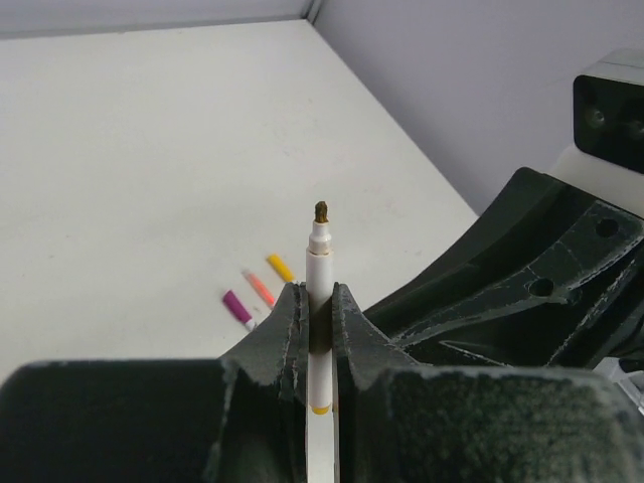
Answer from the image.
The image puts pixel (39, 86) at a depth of 48.3 centimeters.
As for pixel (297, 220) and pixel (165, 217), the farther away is pixel (297, 220).
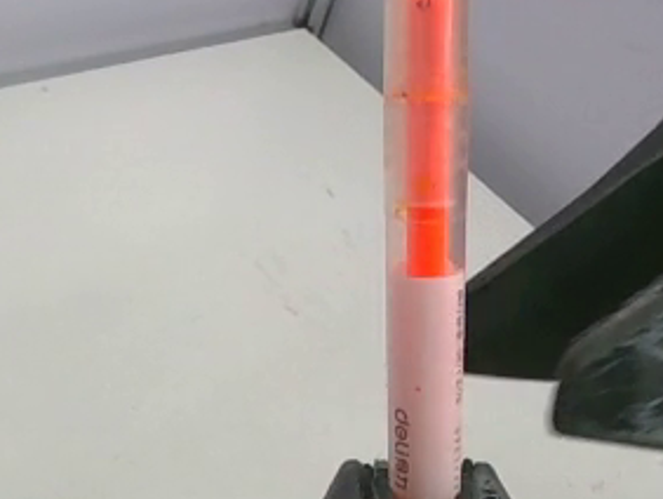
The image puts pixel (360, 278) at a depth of 73.4 centimeters.
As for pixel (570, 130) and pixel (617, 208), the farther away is pixel (570, 130).
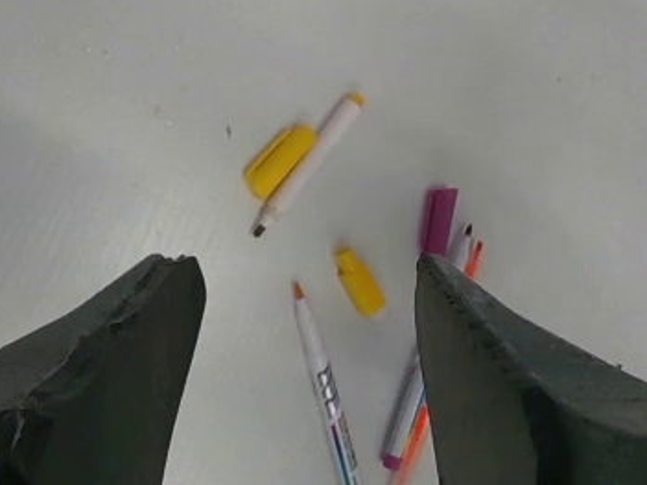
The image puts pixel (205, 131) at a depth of 33.0 centimeters.
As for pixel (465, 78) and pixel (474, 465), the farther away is pixel (465, 78).
